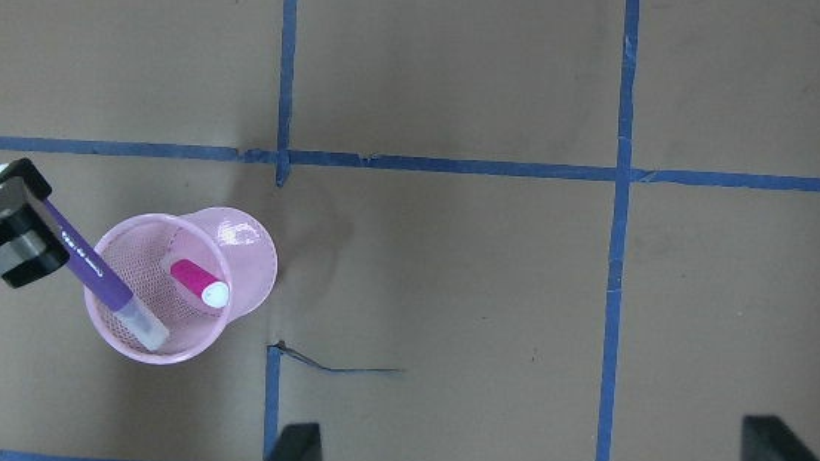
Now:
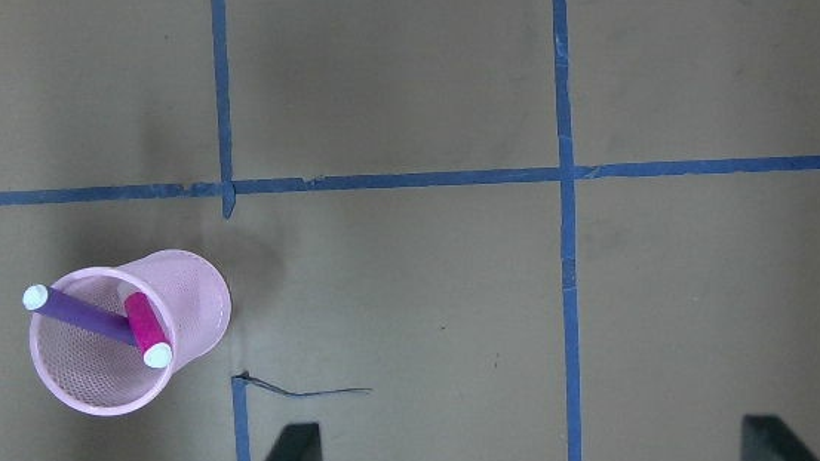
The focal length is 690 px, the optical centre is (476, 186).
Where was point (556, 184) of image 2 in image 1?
[612, 185]
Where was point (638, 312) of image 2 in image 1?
[680, 320]
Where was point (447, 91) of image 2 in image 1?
[511, 81]
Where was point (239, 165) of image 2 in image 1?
[297, 135]
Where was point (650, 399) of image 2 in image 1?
[683, 408]
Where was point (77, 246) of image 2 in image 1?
[131, 201]
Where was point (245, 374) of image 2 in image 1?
[281, 344]
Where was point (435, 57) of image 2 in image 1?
[503, 46]
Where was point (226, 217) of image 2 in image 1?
[278, 185]
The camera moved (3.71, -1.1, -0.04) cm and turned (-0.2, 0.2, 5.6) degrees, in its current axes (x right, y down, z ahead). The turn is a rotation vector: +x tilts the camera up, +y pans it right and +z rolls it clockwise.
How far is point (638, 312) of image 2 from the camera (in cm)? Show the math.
Same point in image 1: (680, 320)
Lens distortion: small
With the camera's turn undone = (680, 320) rotated by (0.2, -0.2, -5.6) degrees = (689, 297)
Shift in x = 689 − 638 = 51 px
Pixels from centre = 689 − 476 = 213 px
Depth = (focal length × move right − pixels from centre × move ahead) / shift = (690 × 3.71 − 213 × (-0.04)) / 51 = (2559.9 − (-8.52)) / 51 = 2568.42 / 51 = 50.4 cm
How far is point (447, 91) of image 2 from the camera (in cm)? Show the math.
Same point in image 1: (511, 81)
Lens distortion: small
With the camera's turn undone = (511, 81) rotated by (0.2, -0.2, -5.6) degrees = (498, 76)
Shift in x = 498 − 447 = 51 px
Pixels from centre = 498 − 476 = 22 px
Depth = (focal length × move right − pixels from centre × move ahead) / shift = (690 × 3.71 − 22 × (-0.04)) / 51 = (2559.9 − (-0.88)) / 51 = 2560.78 / 51 = 50.2 cm
